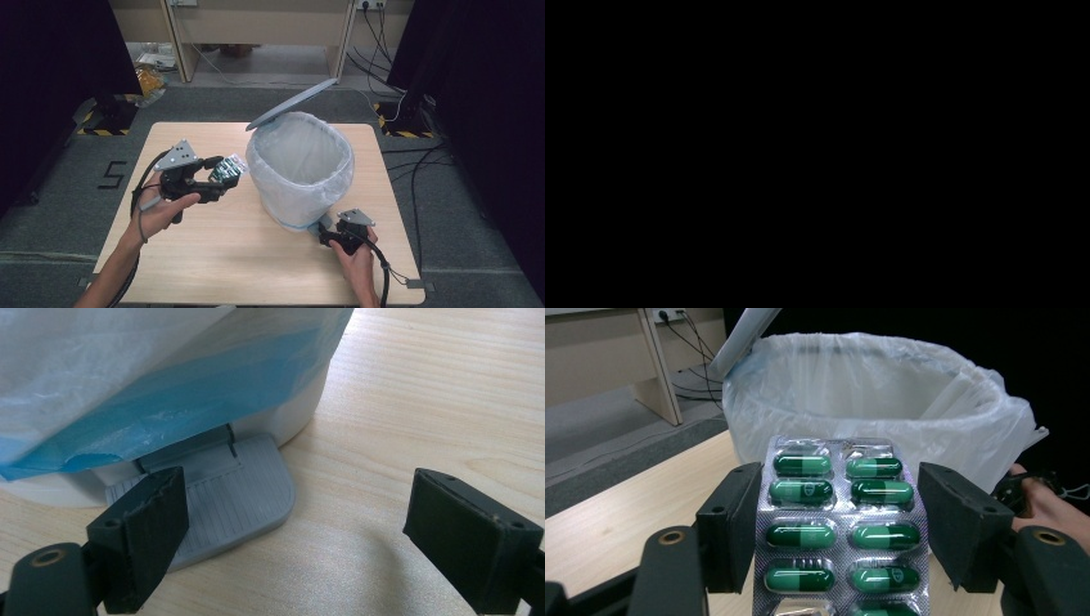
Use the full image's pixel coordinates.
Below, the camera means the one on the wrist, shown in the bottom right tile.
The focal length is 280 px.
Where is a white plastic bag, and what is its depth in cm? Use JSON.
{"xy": [879, 392], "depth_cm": 33.0}
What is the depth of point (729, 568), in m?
0.073
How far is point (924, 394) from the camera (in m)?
0.304
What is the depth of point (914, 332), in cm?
78.1
